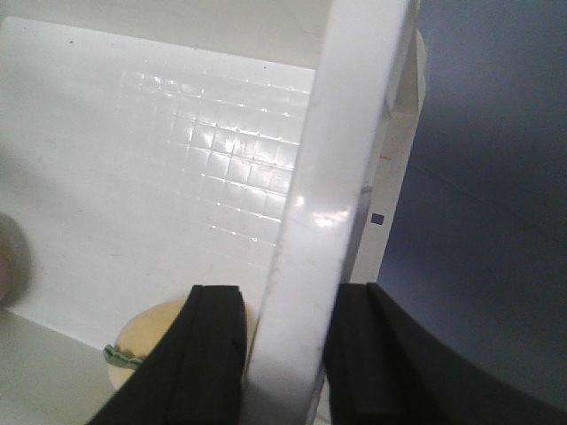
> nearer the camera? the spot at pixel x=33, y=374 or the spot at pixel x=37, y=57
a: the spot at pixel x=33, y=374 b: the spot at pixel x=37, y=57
a
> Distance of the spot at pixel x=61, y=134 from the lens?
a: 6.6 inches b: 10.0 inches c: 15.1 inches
c
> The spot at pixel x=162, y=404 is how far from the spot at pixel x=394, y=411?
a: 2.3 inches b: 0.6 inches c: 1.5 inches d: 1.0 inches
c
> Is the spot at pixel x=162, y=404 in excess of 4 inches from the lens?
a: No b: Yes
a
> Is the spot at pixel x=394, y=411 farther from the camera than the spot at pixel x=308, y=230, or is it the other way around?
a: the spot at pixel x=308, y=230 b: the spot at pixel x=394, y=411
a
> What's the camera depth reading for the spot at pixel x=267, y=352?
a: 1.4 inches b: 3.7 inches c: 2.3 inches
b
